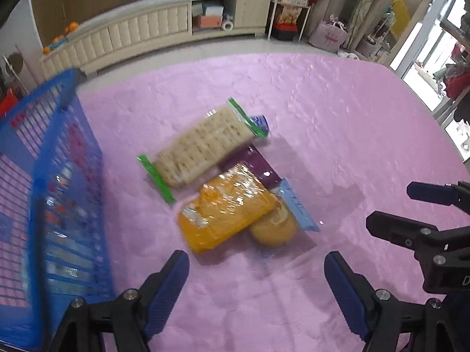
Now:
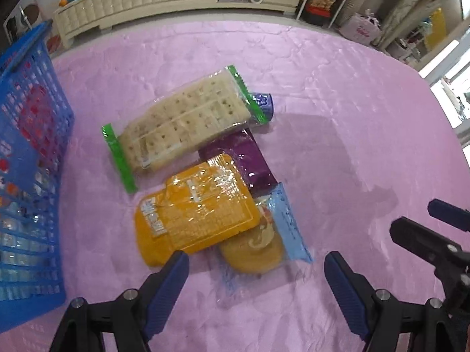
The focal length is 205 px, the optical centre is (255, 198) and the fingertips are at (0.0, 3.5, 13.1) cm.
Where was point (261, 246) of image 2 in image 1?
[280, 222]
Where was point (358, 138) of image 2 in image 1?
[340, 138]
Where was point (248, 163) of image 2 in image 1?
[258, 168]
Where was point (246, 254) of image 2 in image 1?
[270, 230]
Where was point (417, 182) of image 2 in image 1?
[398, 164]
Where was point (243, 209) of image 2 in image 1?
[262, 198]
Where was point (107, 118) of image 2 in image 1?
[136, 151]
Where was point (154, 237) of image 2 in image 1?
[199, 230]
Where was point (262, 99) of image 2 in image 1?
[258, 120]
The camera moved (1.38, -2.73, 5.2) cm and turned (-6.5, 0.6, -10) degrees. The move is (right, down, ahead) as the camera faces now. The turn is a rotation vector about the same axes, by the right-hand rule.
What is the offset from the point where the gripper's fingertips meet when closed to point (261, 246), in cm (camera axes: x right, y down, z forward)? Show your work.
Same point in image 1: (280, 222)
Lens distortion: small
With the camera's turn undone = (280, 222) rotated by (6.5, -0.6, 10) degrees = (275, 202)
Shift in y = 202 - 246 = -44 px
Pixels from centre = 202 - 198 = 4 px
Depth = (focal length · move down - pixels from centre · move ahead) / shift = (205 · (-2.73) - 4 · 5.2) / (-44) = (-559.65 - 20.8) / (-44) = -580.45 / (-44) = 13.2 cm
Right of the camera = (x - centre x) · depth / focal length = (261 - 255) · 13.2 / 205 = 0.4 cm
Down from the camera = (y - centre y) · depth / focal length = (246 - 198) · 13.2 / 205 = 3.1 cm
From the fingertips = (right, down, depth) - fingertips = (0.4, 3.1, 13.2) - (0.0, 3.5, 13.1) = (0.4, -0.4, 0.1) cm
Is that point where the fingertips would close? yes
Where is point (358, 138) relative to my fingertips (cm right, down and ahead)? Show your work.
Same point in image 1: (340, 138)
Lens distortion: too large to triangulate
Depth by eye ≈ 21.2 cm
Right of the camera ≈ 12.0 cm
Down from the camera ≈ -7.0 cm
From the fingertips = (right, down, depth) - fingertips = (12.0, -7.0, 21.2) - (0.0, 3.5, 13.1) = (12.0, -10.5, 8.1) cm
Is that point where the fingertips would close? no
